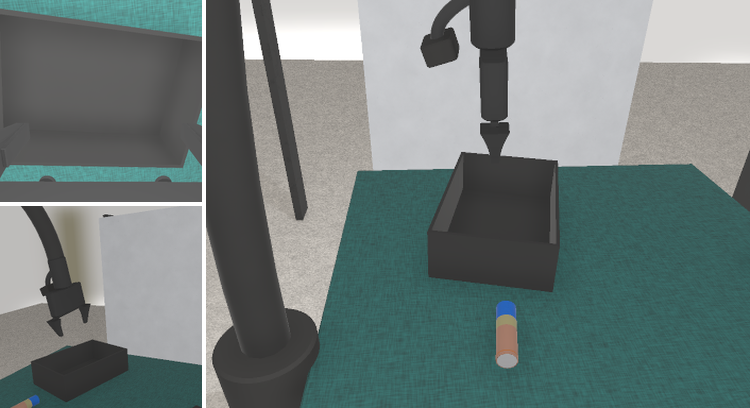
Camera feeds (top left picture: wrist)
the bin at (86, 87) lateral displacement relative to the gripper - Left by 24 millimetres
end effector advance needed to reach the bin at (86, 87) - 132 millimetres
